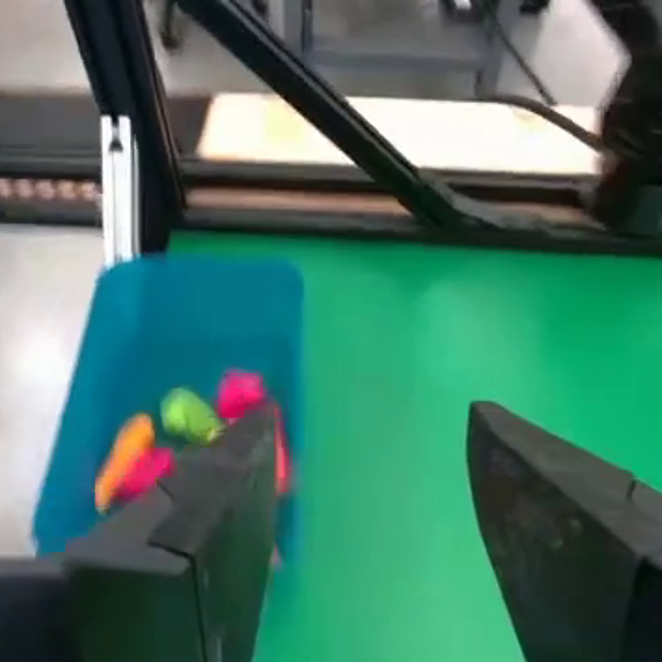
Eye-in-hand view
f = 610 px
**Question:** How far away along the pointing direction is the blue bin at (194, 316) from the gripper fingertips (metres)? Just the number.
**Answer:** 0.291

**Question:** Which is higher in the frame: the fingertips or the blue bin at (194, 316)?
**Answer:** the blue bin at (194, 316)

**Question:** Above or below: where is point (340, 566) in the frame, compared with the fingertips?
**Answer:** below

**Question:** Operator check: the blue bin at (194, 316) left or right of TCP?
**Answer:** left

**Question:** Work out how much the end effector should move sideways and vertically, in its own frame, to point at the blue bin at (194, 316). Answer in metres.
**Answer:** 0.083 left, 0.076 down

